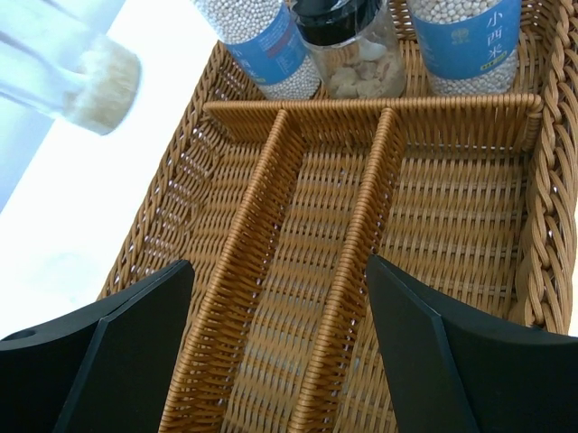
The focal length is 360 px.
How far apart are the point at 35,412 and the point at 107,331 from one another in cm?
2.1

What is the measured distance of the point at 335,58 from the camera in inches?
9.62

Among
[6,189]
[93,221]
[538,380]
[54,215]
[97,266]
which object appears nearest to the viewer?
[538,380]

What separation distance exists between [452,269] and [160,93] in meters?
0.424

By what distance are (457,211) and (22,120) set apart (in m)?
0.690

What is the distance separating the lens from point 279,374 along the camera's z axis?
0.250 metres

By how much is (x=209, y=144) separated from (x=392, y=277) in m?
0.270

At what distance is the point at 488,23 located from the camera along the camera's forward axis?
19.2cm

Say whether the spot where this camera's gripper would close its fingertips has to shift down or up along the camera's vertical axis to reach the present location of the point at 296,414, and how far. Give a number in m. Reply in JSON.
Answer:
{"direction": "down", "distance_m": 0.081}

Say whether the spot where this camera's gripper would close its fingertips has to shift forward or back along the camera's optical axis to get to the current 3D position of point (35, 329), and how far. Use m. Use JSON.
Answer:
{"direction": "back", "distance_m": 0.071}

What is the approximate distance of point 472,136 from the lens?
23.6 centimetres

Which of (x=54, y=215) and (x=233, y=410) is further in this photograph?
(x=54, y=215)

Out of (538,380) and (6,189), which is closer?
(538,380)

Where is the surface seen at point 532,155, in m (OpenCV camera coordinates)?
(0.148, -0.039, 0.216)

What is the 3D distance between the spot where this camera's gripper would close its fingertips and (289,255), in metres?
0.134

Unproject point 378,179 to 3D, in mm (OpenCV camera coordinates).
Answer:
(57, -26, 229)

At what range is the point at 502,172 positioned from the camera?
0.238 metres

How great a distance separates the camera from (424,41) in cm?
21.8

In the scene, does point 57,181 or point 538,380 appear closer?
point 538,380

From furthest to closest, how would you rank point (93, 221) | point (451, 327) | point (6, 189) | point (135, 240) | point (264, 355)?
point (6, 189), point (93, 221), point (135, 240), point (264, 355), point (451, 327)

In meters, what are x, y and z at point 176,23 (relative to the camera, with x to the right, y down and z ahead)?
(-0.172, -0.296, 0.531)

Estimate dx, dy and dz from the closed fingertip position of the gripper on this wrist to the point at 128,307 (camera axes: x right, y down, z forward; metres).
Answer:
(-0.037, 0.004, -0.057)

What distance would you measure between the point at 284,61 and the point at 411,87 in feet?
0.354

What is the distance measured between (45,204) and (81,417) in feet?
1.702

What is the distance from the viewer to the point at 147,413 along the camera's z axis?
0.102 metres

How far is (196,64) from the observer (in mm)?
464

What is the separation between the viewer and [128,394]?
0.090m
